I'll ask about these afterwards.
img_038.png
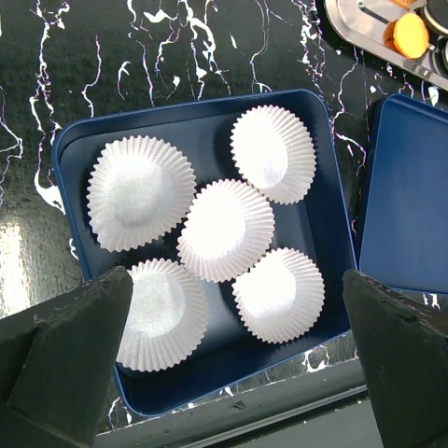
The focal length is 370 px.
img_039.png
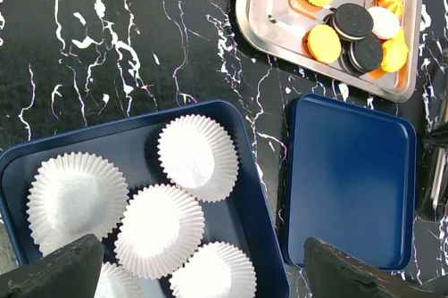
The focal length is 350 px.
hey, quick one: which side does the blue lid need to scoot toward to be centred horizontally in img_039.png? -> left
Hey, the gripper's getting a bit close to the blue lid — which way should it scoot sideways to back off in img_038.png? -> left
